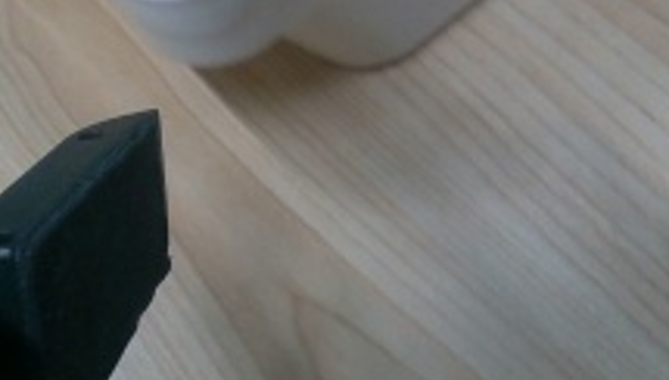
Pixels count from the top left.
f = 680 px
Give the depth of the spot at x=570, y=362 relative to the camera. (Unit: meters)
0.126 m

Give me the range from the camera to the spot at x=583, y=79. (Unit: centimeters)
15.5 cm

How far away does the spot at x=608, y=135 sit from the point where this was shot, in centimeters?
14.7 cm

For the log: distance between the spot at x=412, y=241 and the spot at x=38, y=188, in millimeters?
81 mm

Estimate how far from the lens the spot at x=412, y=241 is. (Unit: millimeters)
138 mm

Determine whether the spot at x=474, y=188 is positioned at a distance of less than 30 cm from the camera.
Yes

